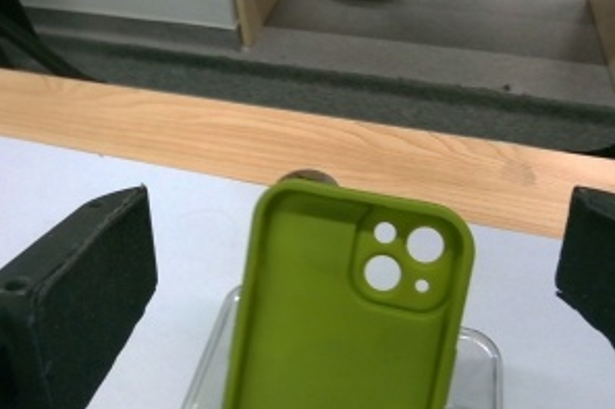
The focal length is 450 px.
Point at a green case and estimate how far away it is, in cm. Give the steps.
Location: (343, 351)
Edge pixels: (242, 298), (457, 336)
Apparent size = √((457 - 242)² + (336 - 298)²) = 218 px
Actual size ≈ 7.6 cm
Distance from the camera = focal length · actual size / apparent size = 450 · 7.6 / 218 = 15.7 cm
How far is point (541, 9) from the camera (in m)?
1.661
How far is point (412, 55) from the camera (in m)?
1.489
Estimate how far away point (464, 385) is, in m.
0.158
